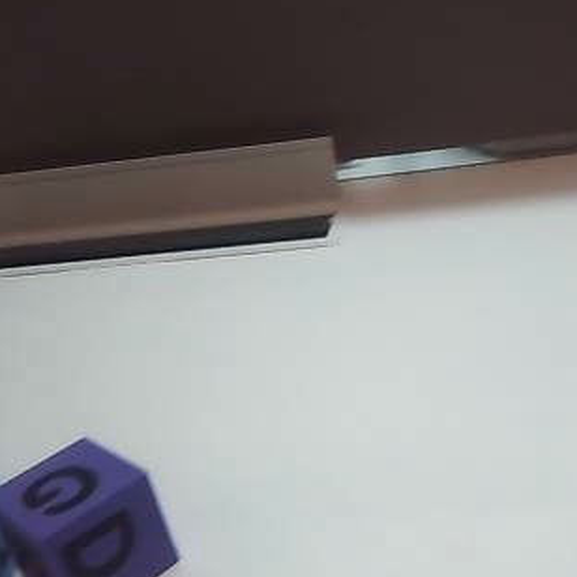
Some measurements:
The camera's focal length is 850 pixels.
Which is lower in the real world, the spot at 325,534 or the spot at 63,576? the spot at 325,534
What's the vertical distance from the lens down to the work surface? about 10 inches
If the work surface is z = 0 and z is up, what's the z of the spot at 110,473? about 2 inches
